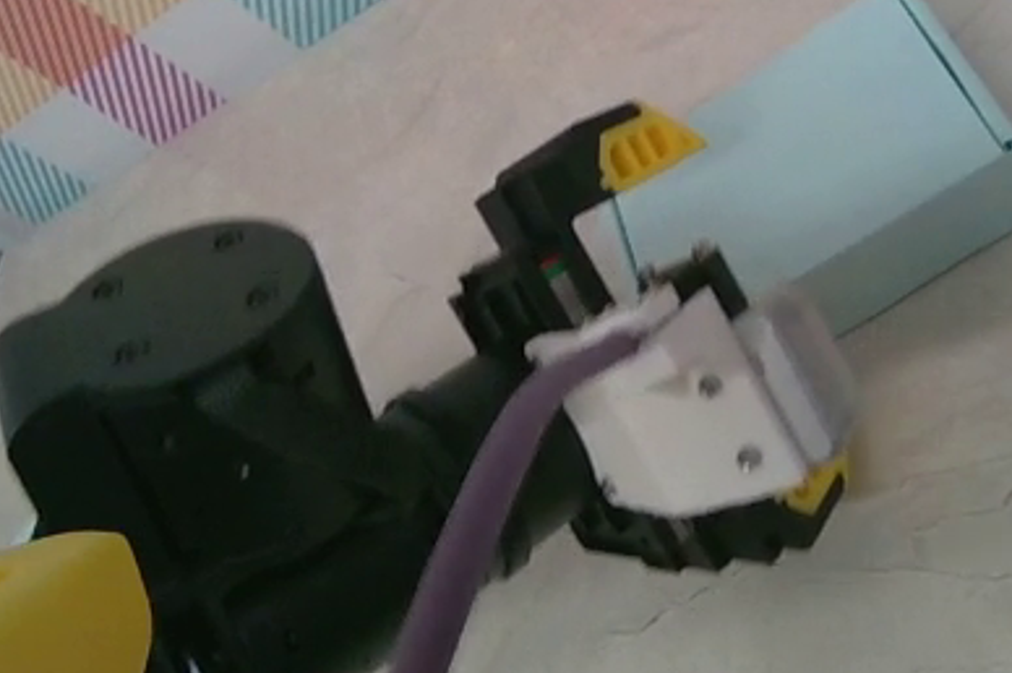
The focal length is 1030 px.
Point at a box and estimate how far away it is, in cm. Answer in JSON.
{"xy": [843, 178], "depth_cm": 37.1}
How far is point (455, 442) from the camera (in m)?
0.268
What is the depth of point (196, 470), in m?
0.210
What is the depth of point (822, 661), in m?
0.334
